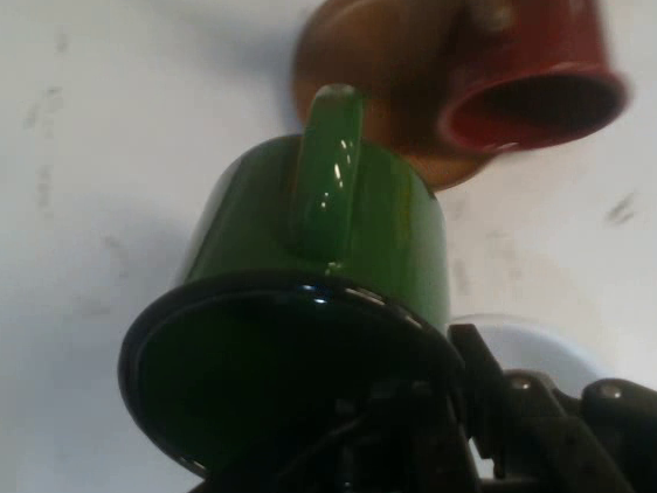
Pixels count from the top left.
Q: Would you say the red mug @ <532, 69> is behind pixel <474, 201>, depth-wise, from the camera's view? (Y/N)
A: N
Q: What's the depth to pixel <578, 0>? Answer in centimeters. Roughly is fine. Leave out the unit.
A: 35
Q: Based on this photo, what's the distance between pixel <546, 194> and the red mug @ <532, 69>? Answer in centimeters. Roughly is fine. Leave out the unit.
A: 14
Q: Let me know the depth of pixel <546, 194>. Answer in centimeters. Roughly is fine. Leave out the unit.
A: 46
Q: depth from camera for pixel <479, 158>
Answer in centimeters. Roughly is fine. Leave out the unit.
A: 45
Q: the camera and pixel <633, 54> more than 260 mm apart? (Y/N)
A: Y
